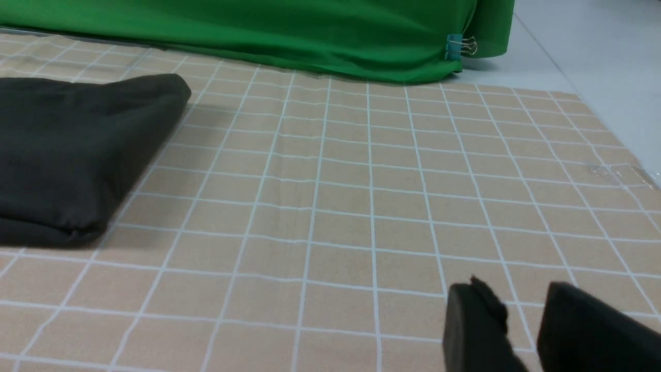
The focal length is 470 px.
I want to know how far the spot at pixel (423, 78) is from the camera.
610 millimetres.

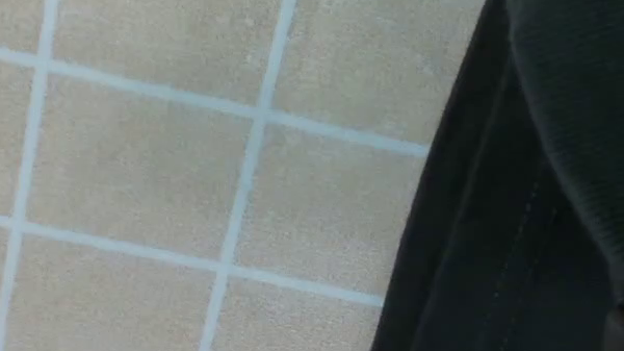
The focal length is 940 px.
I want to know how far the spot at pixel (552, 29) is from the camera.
159 millimetres.

